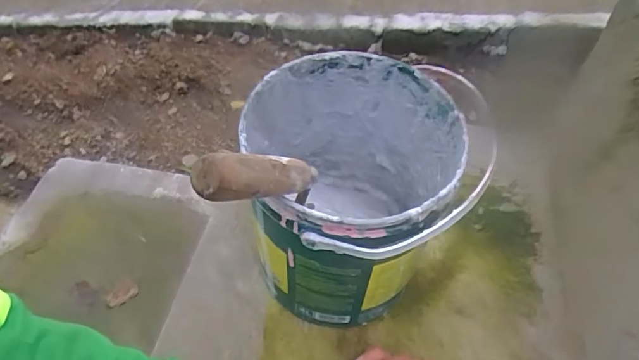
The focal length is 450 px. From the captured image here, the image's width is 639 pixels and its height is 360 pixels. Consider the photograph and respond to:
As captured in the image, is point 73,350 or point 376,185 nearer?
point 73,350

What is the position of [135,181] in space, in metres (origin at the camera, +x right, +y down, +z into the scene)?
(-0.332, 0.003, 0.819)

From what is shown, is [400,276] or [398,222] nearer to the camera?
[398,222]

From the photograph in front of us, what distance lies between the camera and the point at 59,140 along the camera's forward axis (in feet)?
4.92

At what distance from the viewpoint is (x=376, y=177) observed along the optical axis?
50.2 cm

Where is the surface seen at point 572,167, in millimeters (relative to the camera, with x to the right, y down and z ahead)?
(273, -14, 490)

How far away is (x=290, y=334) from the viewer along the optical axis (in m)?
0.45

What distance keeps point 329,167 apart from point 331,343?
0.19 metres

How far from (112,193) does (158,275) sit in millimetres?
184

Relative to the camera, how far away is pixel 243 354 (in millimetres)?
430

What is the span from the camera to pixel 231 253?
49.0 centimetres

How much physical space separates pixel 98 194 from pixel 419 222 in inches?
26.37

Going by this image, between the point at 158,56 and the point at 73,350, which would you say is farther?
the point at 158,56

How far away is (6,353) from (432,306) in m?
0.36

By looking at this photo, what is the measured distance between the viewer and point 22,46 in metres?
1.91

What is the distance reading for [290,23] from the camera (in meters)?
1.59

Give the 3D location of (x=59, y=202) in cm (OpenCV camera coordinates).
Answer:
(-44.6, 3.9, 78.0)

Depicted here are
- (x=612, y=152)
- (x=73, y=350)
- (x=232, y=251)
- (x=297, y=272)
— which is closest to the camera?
(x=73, y=350)

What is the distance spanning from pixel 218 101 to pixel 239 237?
44.46 inches

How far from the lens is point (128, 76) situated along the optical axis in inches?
65.36

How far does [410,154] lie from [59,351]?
321 millimetres

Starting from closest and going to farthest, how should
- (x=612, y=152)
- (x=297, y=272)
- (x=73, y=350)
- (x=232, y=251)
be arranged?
(x=73, y=350) < (x=297, y=272) < (x=612, y=152) < (x=232, y=251)

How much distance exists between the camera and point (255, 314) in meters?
0.46
